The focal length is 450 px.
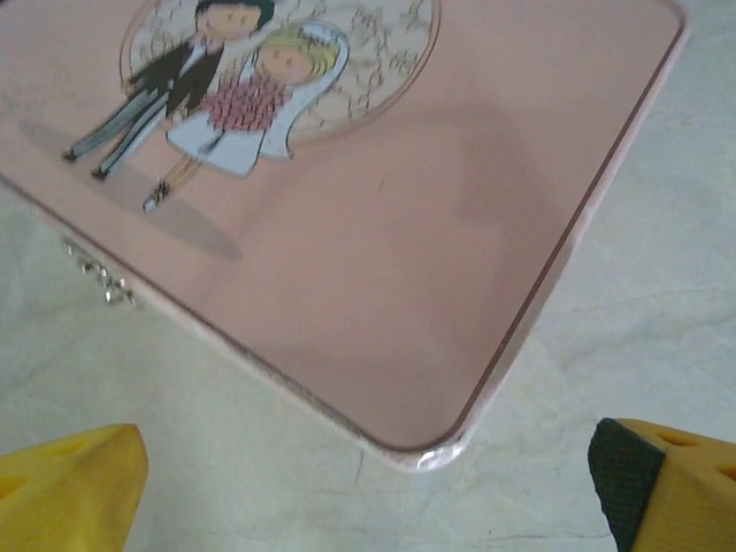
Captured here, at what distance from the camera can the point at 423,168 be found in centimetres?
13.7

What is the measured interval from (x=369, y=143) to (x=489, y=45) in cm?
5.9

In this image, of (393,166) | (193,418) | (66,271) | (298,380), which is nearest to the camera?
(298,380)

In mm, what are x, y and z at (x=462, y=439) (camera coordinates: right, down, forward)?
(24, 39, 109)

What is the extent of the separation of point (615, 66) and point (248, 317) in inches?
5.79

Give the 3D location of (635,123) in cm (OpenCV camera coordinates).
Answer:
(8.7, -4.9, 14.3)

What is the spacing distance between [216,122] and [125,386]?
5.03 inches

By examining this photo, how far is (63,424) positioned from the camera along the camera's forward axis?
19.7 centimetres

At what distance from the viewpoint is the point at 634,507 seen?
80mm

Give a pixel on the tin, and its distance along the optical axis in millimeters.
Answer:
(460, 231), 128 millimeters

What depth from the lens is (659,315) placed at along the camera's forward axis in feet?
0.632

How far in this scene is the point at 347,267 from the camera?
12.5 cm

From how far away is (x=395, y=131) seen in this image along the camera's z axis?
0.142 m

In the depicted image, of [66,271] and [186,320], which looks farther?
[66,271]

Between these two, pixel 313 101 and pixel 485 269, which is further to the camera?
pixel 313 101

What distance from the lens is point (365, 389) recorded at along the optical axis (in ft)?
0.372

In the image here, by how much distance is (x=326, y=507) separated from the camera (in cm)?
17.3

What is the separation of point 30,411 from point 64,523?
16.8 cm
